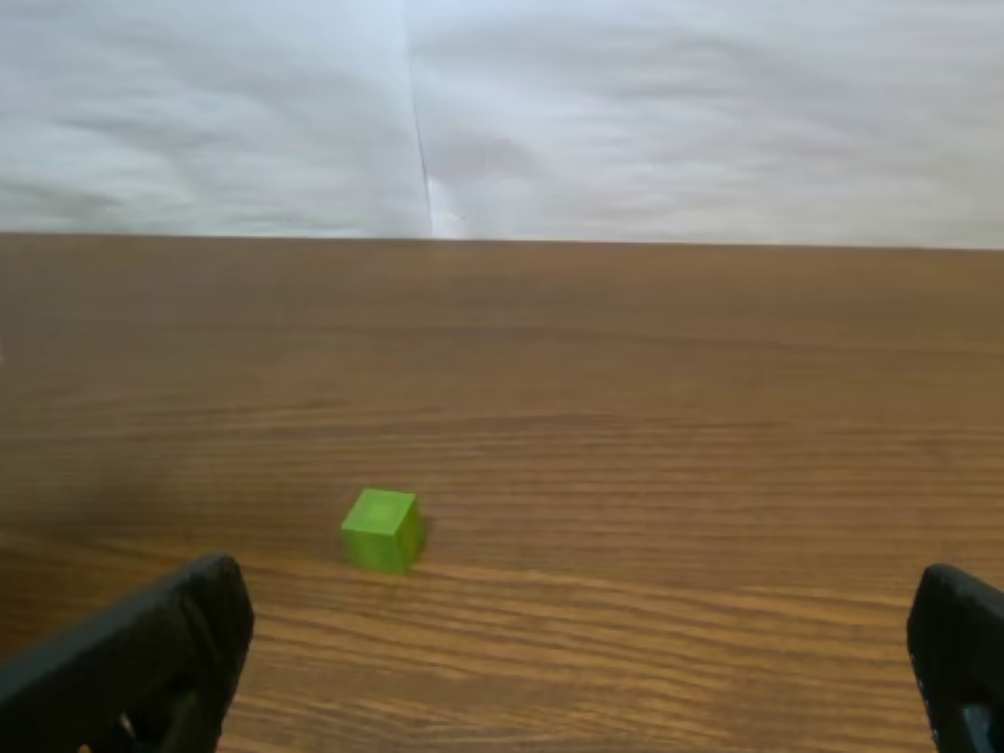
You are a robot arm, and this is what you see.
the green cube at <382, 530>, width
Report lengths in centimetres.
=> 3.7 centimetres
